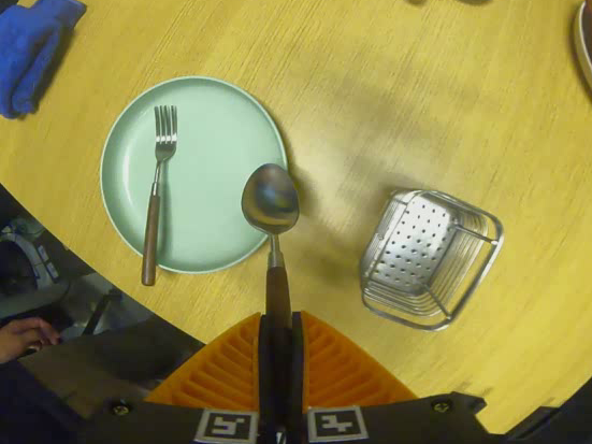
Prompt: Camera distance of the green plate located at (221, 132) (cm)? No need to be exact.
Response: 33

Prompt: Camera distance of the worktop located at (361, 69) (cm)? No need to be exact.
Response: 31

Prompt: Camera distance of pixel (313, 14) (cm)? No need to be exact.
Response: 31

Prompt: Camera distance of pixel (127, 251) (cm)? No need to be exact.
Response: 38

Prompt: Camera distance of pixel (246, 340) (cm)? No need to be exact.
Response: 13

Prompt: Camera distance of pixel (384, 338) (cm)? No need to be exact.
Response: 33

